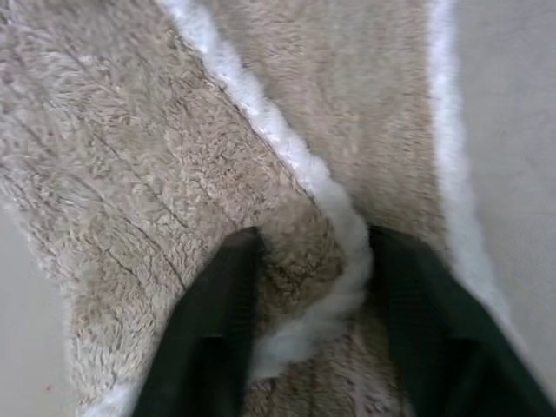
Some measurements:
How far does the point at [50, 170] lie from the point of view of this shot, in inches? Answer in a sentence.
From where the picture was taken, the point at [50, 170] is about 3.7 in away.

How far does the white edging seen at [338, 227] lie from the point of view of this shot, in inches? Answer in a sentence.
From where the picture was taken, the white edging seen at [338, 227] is about 3.8 in away.

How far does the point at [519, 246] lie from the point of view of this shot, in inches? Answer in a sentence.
From where the picture was taken, the point at [519, 246] is about 3.6 in away.

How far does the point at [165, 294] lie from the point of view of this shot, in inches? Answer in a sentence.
From where the picture was taken, the point at [165, 294] is about 3.6 in away.

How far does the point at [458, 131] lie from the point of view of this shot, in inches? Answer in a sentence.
From where the picture was taken, the point at [458, 131] is about 4.1 in away.

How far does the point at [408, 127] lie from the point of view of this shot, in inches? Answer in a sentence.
From where the picture was taken, the point at [408, 127] is about 4.0 in away.

